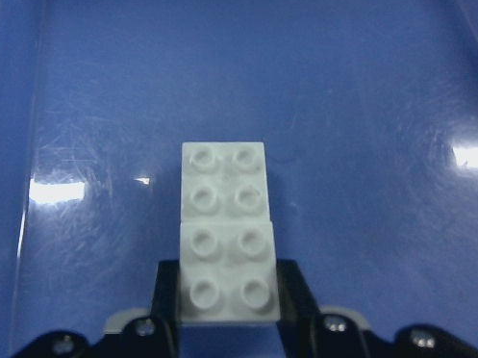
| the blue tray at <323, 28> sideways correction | 5cm right. |
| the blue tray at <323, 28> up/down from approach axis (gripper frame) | 10cm up. |
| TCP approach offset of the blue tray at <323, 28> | 8cm. |
